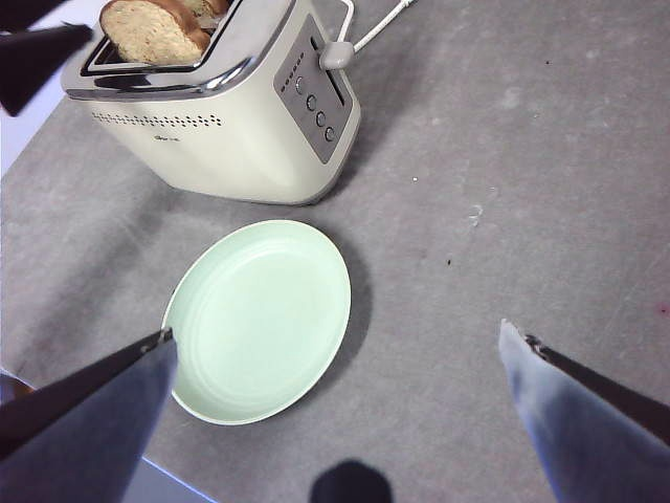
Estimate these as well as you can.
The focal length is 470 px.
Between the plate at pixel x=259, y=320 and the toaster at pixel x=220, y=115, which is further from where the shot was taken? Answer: The plate.
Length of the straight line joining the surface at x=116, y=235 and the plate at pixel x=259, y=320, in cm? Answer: 26 cm.
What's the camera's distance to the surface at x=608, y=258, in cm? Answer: 37 cm.
